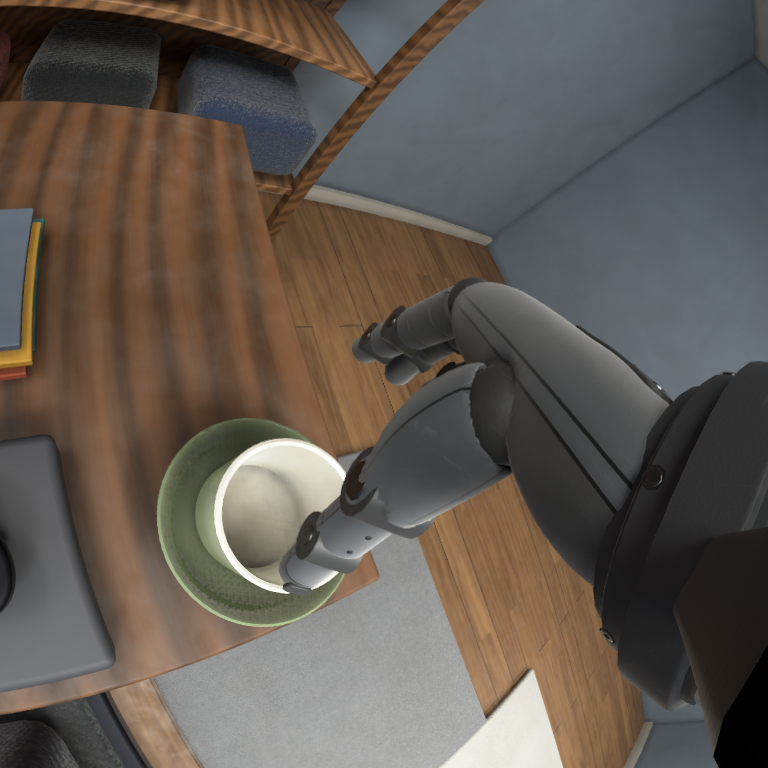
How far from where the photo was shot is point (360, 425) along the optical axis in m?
1.500

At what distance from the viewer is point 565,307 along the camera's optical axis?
2.594 metres

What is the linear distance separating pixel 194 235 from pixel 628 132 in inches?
112.87

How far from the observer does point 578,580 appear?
2.056 meters

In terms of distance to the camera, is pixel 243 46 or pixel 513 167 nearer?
pixel 243 46

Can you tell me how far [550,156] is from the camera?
209.0 centimetres

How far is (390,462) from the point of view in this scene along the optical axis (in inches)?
3.92

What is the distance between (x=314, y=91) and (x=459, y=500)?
1.676 m

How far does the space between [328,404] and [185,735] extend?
119.4 cm

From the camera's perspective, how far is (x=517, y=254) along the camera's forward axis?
2.810m

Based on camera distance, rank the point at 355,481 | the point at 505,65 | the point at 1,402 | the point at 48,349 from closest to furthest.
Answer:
the point at 355,481 → the point at 1,402 → the point at 48,349 → the point at 505,65

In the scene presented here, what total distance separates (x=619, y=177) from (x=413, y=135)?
1.542 metres

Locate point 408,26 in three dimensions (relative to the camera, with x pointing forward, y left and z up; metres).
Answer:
(1.059, -0.091, 1.322)

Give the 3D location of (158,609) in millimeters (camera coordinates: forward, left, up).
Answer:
(215, 156, -156)

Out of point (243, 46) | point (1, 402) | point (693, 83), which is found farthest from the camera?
point (693, 83)

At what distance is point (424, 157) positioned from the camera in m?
1.855

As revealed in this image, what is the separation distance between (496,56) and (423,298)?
4.254 feet

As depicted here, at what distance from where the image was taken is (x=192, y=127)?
40.2 cm

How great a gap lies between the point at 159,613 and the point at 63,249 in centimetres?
30.6

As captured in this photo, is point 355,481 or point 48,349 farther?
point 48,349

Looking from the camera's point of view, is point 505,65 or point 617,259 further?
point 617,259

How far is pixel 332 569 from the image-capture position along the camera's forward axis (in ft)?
0.421

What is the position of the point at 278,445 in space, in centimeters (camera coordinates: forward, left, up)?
(22.2, 6.1, -3.5)
